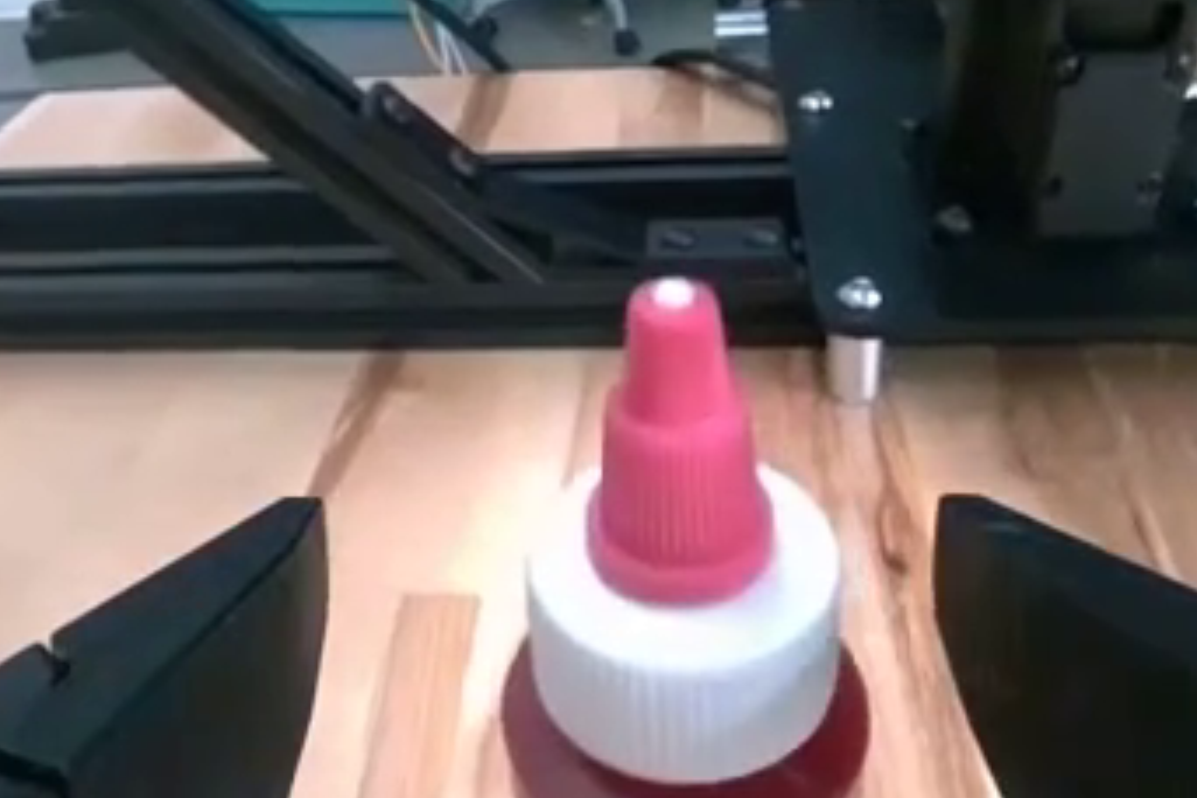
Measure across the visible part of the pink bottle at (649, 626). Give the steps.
Real size ≈ 2.5 cm
Opposite edges: (530, 626), (834, 626)
Size in pixels = 834 - 530 = 304 px
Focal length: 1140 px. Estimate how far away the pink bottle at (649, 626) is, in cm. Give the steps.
Distance from the camera = focal length · real size / size in pixels = 1140 · 2.5 / 304 = 9.4 cm
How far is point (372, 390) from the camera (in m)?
0.28
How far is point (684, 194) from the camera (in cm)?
31.7
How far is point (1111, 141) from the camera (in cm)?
24.3
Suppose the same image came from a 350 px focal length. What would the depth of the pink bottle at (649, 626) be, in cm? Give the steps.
Distance from the camera = focal length · real size / size in pixels = 350 · 2.5 / 304 = 2.9 cm
